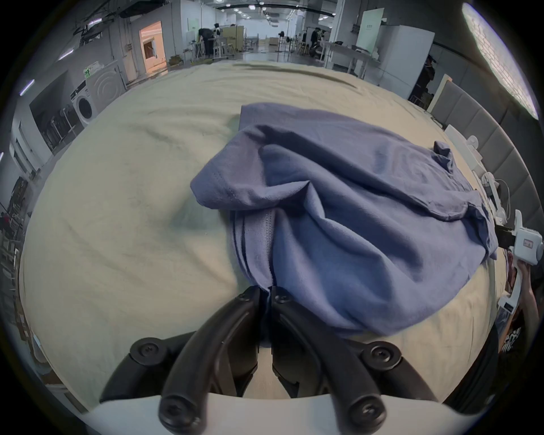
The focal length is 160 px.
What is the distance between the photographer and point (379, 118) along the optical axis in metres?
0.251

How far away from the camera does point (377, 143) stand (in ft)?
0.602

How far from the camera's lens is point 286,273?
105 mm

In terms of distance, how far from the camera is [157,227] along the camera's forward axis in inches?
4.31

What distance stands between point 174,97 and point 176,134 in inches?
7.70

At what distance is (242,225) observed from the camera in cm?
11.8

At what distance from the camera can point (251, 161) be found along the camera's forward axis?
0.430ft

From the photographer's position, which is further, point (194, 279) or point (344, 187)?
point (344, 187)

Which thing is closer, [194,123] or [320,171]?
[320,171]

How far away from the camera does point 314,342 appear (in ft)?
0.166

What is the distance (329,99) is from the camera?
25.3 centimetres

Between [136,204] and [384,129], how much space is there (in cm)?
35.3

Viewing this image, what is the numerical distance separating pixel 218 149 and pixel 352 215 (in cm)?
14.4

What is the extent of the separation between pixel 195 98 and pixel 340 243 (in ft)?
1.092

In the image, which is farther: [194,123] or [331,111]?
[331,111]

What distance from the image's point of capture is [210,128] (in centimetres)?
17.1

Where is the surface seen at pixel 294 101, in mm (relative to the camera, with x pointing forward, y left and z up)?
(226, -38, 199)

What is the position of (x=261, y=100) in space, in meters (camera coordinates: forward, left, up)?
(0.218, 0.017, 0.192)

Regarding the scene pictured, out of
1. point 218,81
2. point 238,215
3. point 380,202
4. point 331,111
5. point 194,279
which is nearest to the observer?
point 194,279

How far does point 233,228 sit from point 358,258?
0.095m

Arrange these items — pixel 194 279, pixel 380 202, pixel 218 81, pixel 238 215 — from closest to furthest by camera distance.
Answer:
pixel 194 279
pixel 238 215
pixel 380 202
pixel 218 81

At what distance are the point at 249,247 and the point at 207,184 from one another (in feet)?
0.174

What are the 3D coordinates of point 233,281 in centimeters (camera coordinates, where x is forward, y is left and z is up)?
(10.2, 2.6, -4.3)
